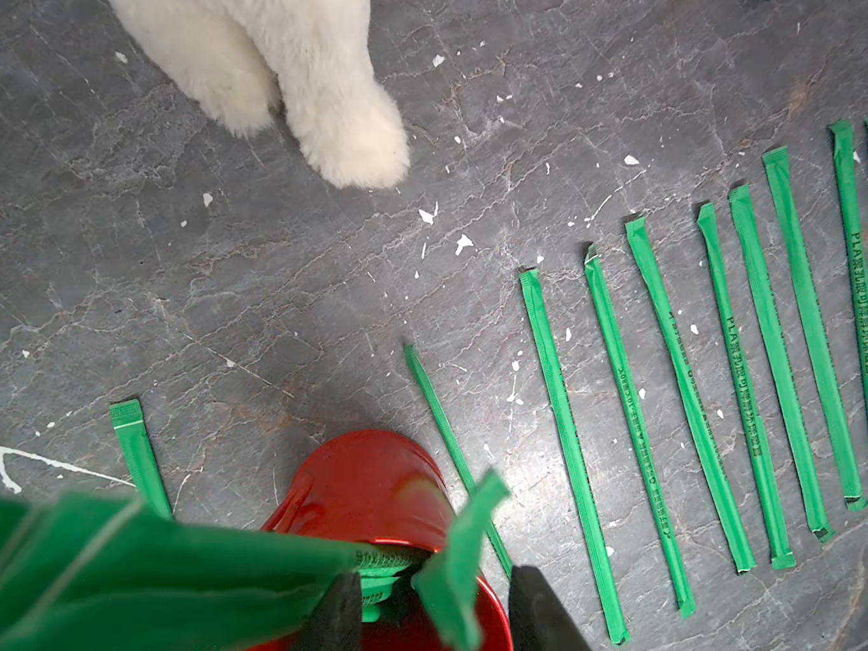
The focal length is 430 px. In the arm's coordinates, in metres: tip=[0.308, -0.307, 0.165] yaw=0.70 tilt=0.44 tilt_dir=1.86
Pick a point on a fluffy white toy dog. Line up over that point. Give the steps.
Fluffy white toy dog: at (231, 42)
Going straight down, the gripper lands at: (411, 512)
Offset right in the image ≈ -0.065 m
Offset up in the image ≈ 0.166 m
Image right, in the arm's axes = (cos(yaw), sin(yaw)) = (cos(0.70), sin(0.70)) = (0.765, 0.644)
Image up, in the arm's axes = (-sin(yaw), cos(yaw)) = (-0.644, 0.765)
Move = offset right × image right + offset up × image up = -0.065 × (0.765, 0.644) + 0.166 × (-0.644, 0.765) = (-0.157, 0.085) m
New position = tip + move = (0.308, -0.307) + (-0.157, 0.085) = (0.151, -0.222) m
Length of the move = √((-0.157)² + 0.085²) = 0.179 m
Lined up before the move (within 0.02 m)? 0.179 ≥ 0.02, so no
